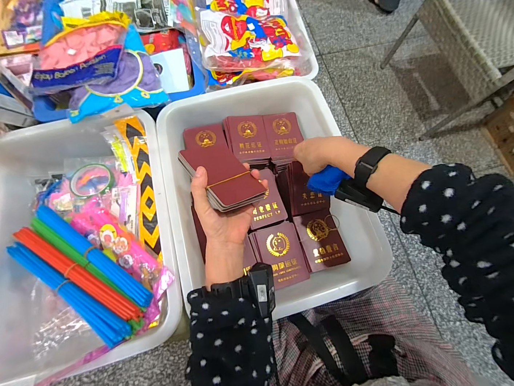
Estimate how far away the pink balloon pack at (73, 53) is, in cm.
50.4
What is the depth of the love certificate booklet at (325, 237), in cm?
48.4
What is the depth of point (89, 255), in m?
0.408
